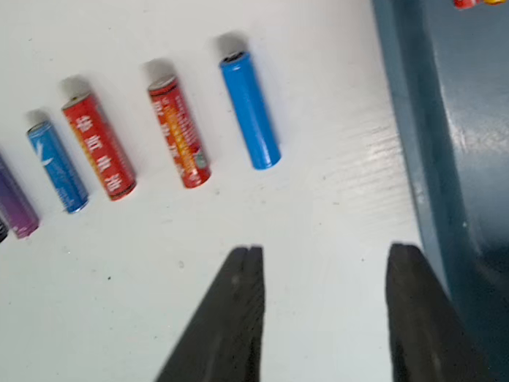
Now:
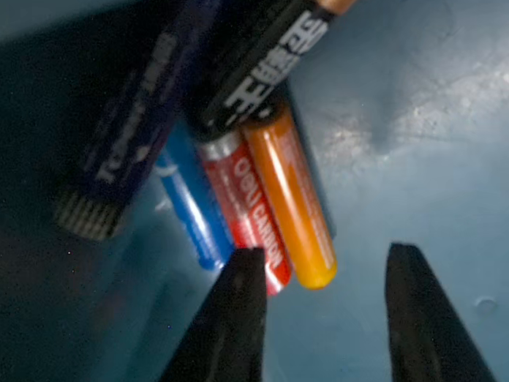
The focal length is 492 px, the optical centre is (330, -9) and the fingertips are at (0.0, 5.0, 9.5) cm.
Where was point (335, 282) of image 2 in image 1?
[506, 2]
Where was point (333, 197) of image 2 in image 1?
out of view
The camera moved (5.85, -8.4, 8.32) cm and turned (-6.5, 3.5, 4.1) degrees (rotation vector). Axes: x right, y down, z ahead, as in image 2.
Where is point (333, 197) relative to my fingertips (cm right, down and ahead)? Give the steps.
In image 1: out of view, so can't triangulate
Estimated depth: about 11.8 cm
Right of the camera: about 0.1 cm
Down from the camera: about 4.6 cm
From the fingertips = (right, down, depth) - fingertips = (0.1, 4.6, 11.8) - (0.0, 5.0, 9.5) = (0.1, -0.4, 2.3) cm
If I closed now, would that point be between the fingertips? no
